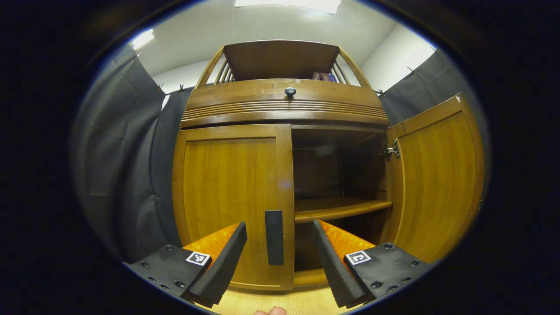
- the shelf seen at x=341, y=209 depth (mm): 296
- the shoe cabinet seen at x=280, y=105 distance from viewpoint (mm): 303
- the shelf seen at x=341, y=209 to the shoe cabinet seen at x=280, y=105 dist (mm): 318
